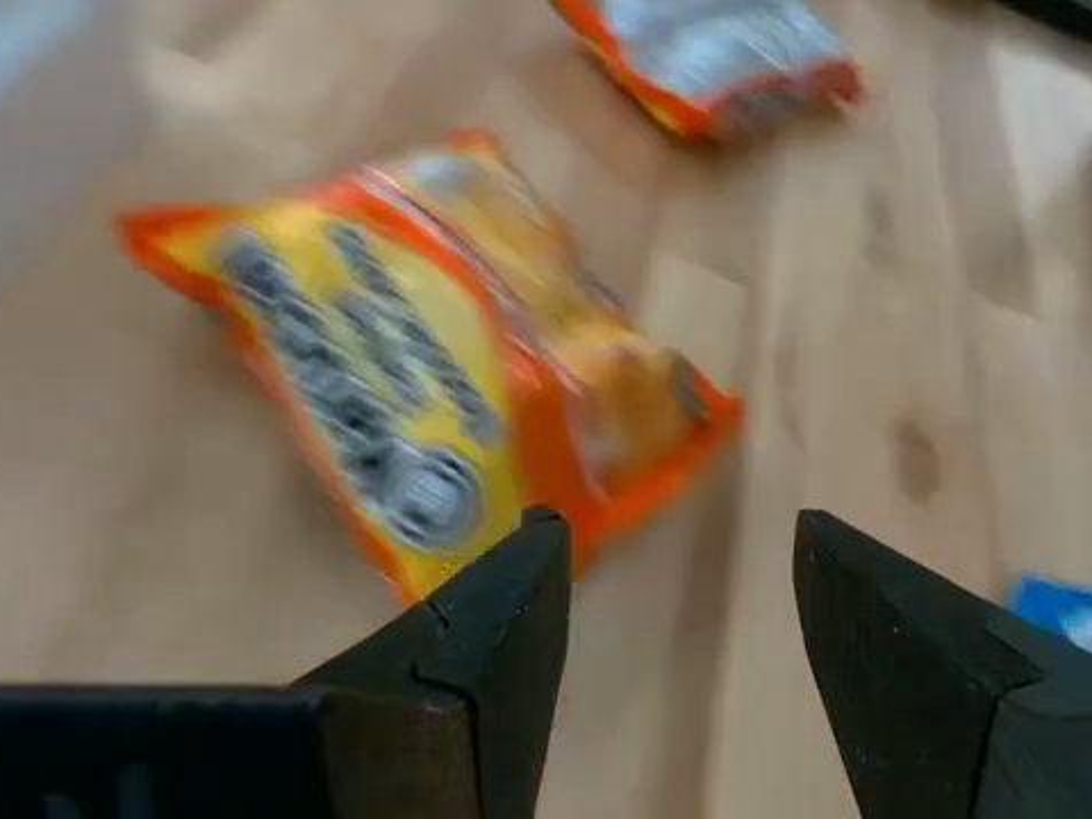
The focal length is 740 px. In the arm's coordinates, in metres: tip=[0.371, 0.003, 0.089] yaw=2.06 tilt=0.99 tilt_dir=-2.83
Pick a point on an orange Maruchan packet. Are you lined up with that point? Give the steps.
Orange Maruchan packet: pixel (481, 399)
Spot straight below the gripper: (565, 708)
Offset right in the image ≈ -0.033 m
Offset up in the image ≈ 0.059 m
Image right, in the arm's axes = (cos(yaw), sin(yaw)) = (cos(2.06), sin(2.06)) = (-0.470, 0.883)
Image up, in the arm's axes = (-sin(yaw), cos(yaw)) = (-0.883, -0.470)
Move = offset right × image right + offset up × image up = -0.033 × (-0.470, 0.883) + 0.059 × (-0.883, -0.470) = (-0.037, -0.057) m
Target = tip + move = (0.371, 0.003) + (-0.037, -0.057) = (0.334, -0.054) m
Length of the move = √((-0.037)² + (-0.057)²) = 0.068 m
Lined up (within 0.02 m)? 0.068 ≥ 0.02, so no
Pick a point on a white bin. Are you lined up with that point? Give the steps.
White bin: pixel (17, 92)
Spot straight below the gripper: (565, 708)
Offset right in the image ≈ -0.187 m
Offset up in the image ≈ 0.166 m
Image right, in the arm's axes = (cos(yaw), sin(yaw)) = (cos(2.06), sin(2.06)) = (-0.470, 0.883)
Image up, in the arm's axes = (-sin(yaw), cos(yaw)) = (-0.883, -0.470)
Move = offset right × image right + offset up × image up = -0.187 × (-0.470, 0.883) + 0.166 × (-0.883, -0.470) = (-0.059, -0.243) m
Target = tip + move = (0.371, 0.003) + (-0.059, -0.243) = (0.312, -0.240) m
Length of the move = √((-0.059)² + (-0.243)²) = 0.250 m
Lined up (within 0.02 m)? 0.250 ≥ 0.02, so no
